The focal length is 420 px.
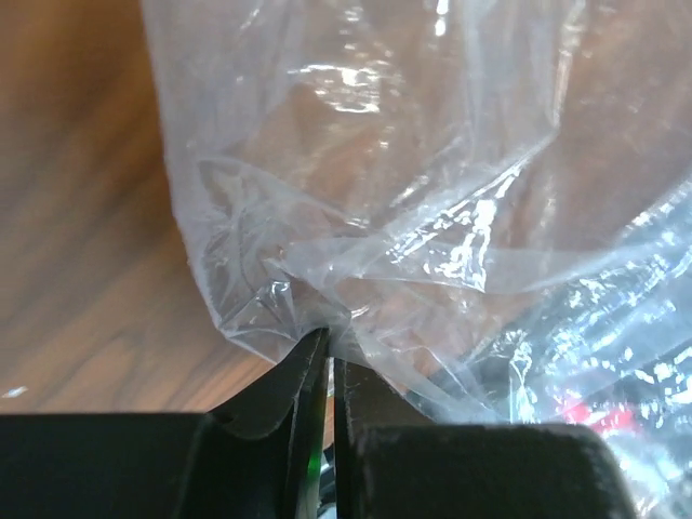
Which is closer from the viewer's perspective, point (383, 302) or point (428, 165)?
point (428, 165)

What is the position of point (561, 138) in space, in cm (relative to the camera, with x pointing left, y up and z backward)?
(-6.1, 3.6, -12.2)

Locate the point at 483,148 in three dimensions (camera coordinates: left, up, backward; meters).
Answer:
(-0.035, 0.031, -0.112)

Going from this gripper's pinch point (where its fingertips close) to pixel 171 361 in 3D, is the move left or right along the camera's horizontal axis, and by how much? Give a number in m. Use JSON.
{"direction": "left", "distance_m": 0.046}

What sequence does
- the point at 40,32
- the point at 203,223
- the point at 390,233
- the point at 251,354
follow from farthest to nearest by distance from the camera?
the point at 251,354, the point at 390,233, the point at 203,223, the point at 40,32

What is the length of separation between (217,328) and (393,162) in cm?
6.7

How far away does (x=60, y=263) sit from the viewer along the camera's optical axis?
3.22 inches

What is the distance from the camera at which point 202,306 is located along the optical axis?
11.1 centimetres

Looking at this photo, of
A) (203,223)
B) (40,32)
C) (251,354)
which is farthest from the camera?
(251,354)

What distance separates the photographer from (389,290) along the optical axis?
138 millimetres

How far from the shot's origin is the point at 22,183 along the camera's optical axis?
6.7 centimetres

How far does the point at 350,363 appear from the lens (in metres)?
0.104

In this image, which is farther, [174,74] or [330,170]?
[330,170]

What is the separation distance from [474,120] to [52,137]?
0.089 meters

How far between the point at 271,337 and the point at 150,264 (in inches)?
1.82

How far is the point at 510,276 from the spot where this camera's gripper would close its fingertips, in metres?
0.068

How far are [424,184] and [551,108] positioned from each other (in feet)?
0.130

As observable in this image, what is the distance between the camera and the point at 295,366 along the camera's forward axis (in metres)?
0.102

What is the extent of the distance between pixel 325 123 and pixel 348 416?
0.063 meters

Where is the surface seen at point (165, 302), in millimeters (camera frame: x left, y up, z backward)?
(46, -10, -103)

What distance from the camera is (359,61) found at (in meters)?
0.087

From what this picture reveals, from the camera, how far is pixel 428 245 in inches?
5.13

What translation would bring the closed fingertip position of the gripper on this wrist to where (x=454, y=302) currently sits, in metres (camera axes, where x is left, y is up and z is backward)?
(-0.045, 0.010, -0.006)

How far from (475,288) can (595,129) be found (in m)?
0.062

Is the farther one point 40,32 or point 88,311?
point 88,311

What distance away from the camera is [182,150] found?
8.0cm
